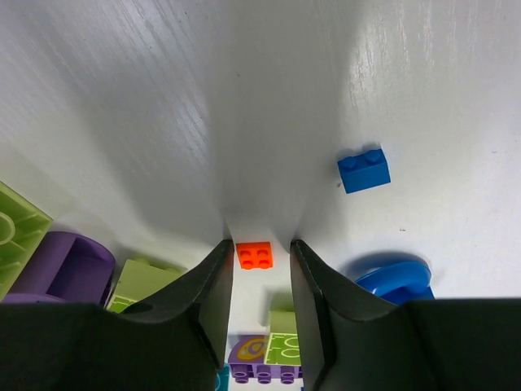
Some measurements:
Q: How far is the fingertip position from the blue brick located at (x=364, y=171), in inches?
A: Distance is 2.5 in.
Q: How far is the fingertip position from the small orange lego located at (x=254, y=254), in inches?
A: Distance is 0.2 in.
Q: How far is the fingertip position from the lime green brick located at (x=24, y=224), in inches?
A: Distance is 3.9 in.
